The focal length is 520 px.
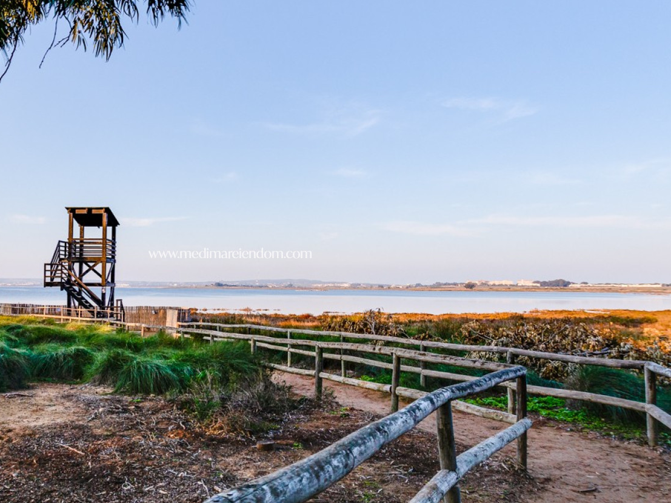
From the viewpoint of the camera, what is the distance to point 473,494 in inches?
173

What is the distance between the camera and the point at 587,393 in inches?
243

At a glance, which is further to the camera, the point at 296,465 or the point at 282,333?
the point at 282,333

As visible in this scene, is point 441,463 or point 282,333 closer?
point 441,463

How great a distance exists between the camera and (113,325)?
2055 cm

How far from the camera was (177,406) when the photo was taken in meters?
6.30

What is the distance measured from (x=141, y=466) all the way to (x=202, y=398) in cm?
177

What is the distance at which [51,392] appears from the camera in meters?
7.45

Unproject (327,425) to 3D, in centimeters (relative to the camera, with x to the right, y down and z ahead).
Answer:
(-14, 214, 644)

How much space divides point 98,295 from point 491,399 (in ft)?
73.5

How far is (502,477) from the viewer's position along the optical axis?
4876 millimetres

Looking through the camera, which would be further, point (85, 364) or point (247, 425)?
point (85, 364)

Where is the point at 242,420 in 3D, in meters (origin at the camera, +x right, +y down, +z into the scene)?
(-1.05, 1.88, 5.61)

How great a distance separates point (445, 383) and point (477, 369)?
0.64m

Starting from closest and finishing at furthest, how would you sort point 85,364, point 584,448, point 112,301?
point 584,448 < point 85,364 < point 112,301

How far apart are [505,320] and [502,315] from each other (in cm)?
1268

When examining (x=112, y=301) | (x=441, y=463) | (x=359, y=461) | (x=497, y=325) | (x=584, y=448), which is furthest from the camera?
(x=112, y=301)

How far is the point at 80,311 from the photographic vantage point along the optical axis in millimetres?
23644

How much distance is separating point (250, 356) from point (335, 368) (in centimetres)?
290

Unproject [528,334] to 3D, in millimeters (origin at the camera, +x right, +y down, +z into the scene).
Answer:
(4456, 2017, 13674)

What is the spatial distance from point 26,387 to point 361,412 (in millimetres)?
5446

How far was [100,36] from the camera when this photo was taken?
4931mm

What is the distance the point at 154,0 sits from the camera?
4.89 m
